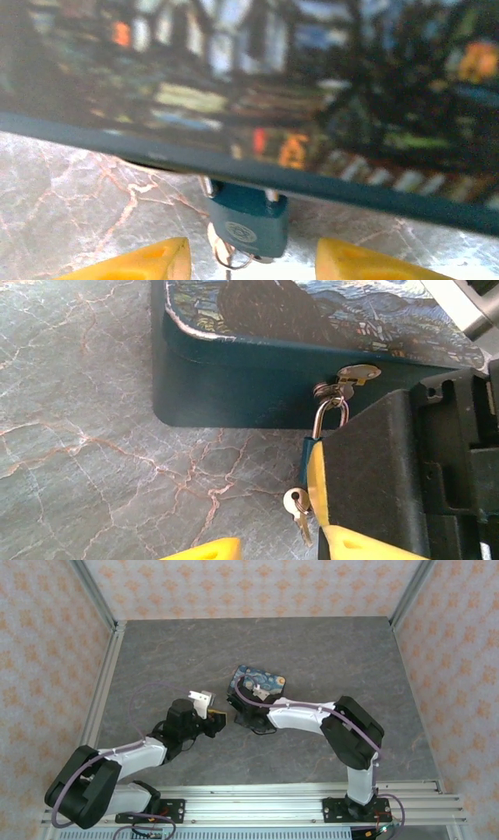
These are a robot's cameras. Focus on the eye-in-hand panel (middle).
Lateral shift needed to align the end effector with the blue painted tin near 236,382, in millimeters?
19 millimeters to the left
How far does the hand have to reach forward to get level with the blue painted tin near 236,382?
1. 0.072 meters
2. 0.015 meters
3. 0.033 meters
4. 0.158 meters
1
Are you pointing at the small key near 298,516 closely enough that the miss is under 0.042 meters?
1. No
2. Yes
1
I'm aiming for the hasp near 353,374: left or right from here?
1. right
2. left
1
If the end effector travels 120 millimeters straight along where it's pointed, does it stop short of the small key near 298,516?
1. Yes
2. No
2
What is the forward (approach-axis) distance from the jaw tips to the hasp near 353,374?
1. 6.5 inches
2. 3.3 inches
2
